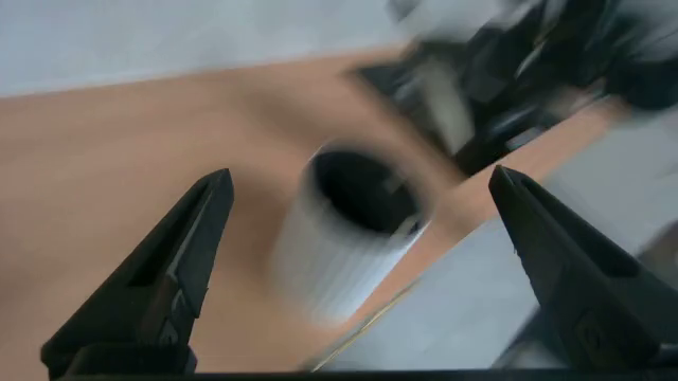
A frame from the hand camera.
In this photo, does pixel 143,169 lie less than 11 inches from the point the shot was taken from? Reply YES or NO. NO
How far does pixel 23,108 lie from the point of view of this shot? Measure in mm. Approx. 512 millimeters
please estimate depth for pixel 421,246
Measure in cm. Approx. 59.4 centimeters
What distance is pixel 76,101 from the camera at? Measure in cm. Approx. 55.2 centimeters
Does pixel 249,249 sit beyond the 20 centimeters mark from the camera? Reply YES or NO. YES
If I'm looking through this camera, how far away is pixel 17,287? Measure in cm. Approx. 36.9 centimeters
